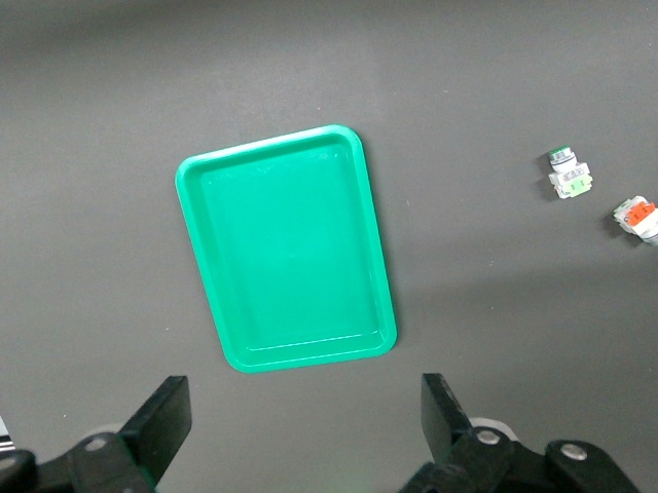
How wide does the green tray measure? Answer in a sentence. The width of the green tray is 26.2 cm.
What's the camera depth reading for the green tray? Answer in a sentence. The depth of the green tray is 57.4 cm.
